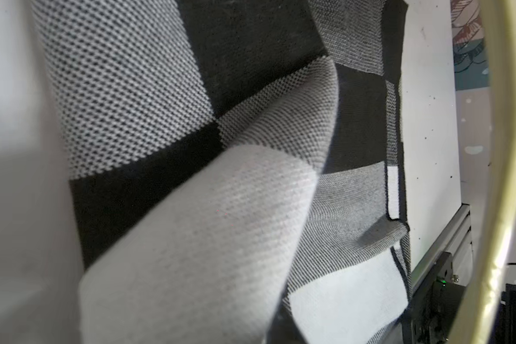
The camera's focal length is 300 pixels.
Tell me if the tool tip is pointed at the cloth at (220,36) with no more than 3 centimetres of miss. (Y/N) N
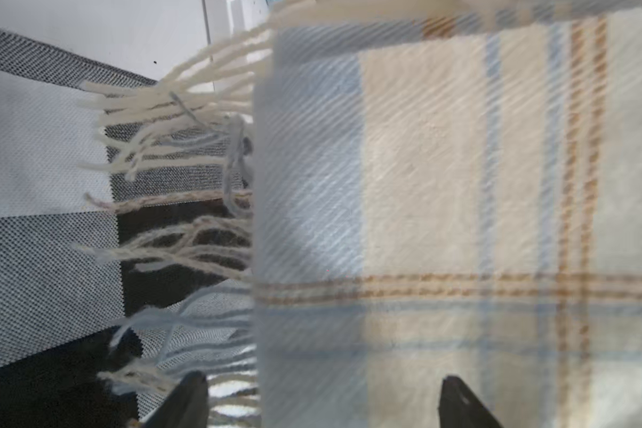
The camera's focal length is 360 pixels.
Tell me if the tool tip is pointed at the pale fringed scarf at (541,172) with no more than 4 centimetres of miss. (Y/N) N
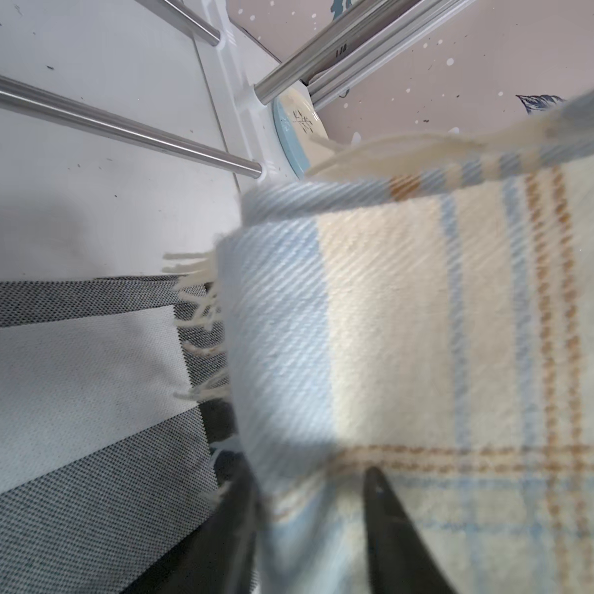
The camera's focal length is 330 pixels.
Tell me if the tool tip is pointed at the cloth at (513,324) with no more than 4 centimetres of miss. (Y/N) N
